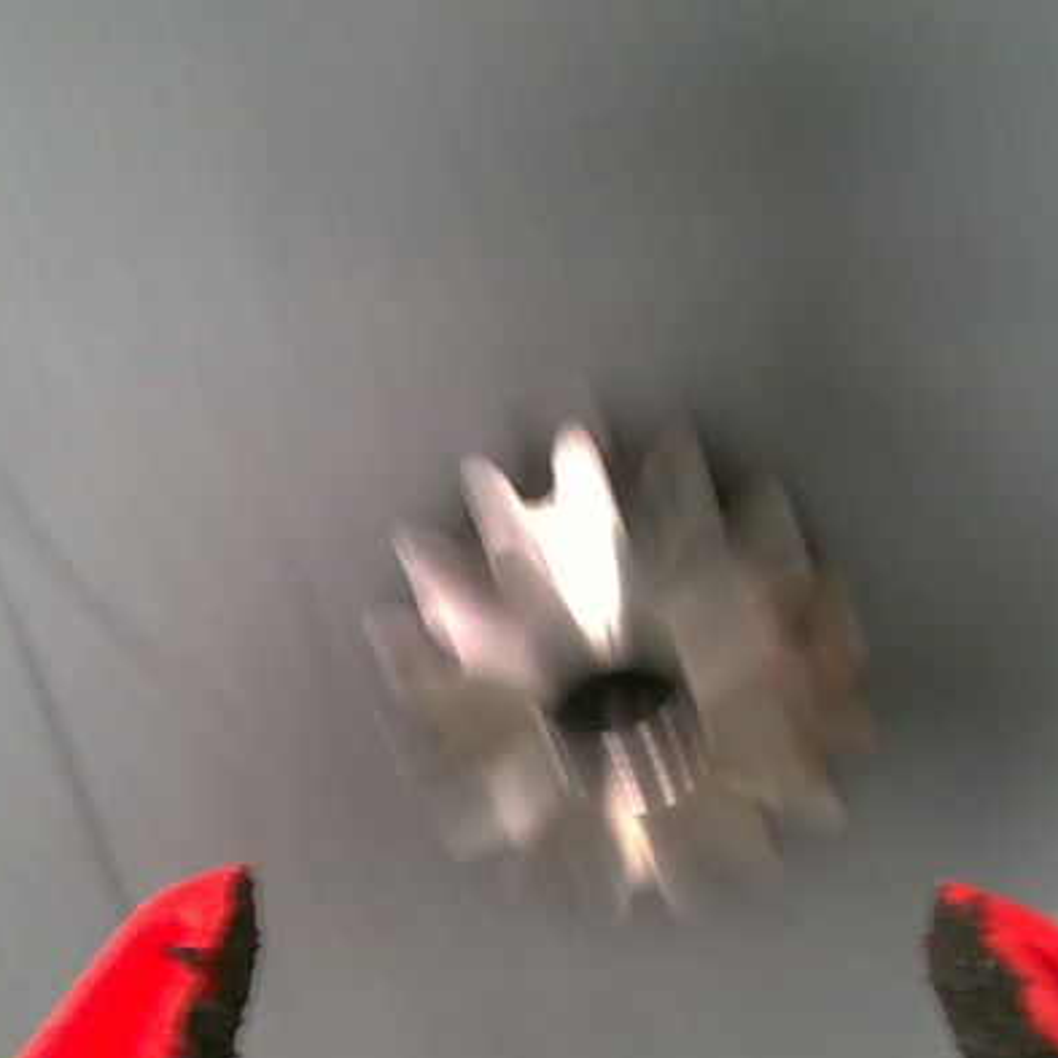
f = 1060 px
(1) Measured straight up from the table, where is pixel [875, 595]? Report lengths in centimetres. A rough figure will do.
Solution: 0
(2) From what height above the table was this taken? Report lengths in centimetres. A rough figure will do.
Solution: 13
